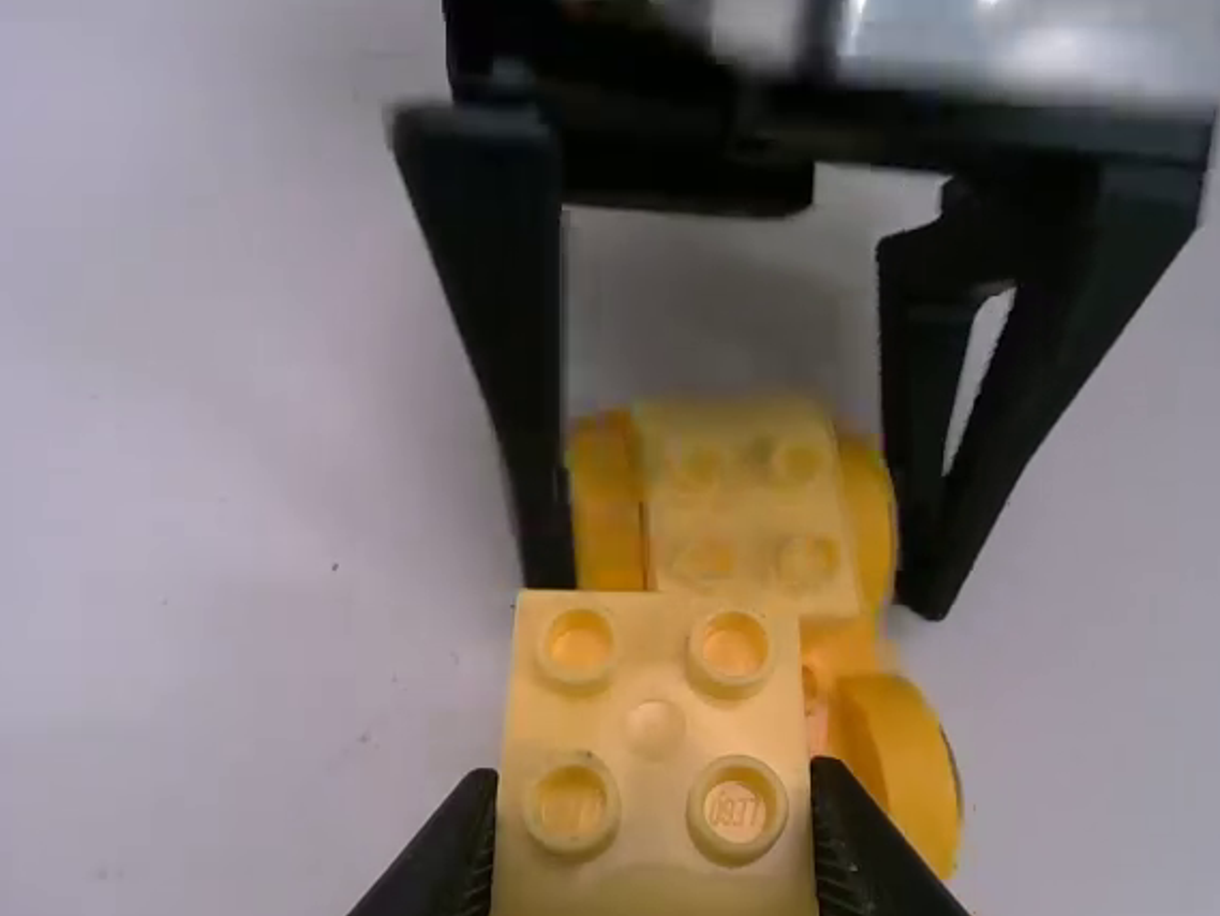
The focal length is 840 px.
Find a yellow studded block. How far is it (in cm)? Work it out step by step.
Pixel: (652, 876)
Edges: (498, 804), (807, 804)
Apparent size = 807 - 498 = 309 px
Real size ≈ 3.0 cm
Depth = focal length · real size / apparent size = 840 · 3.0 / 309 = 8.2 cm
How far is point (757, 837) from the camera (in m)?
0.080
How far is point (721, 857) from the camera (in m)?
0.079
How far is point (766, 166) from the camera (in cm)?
14.7
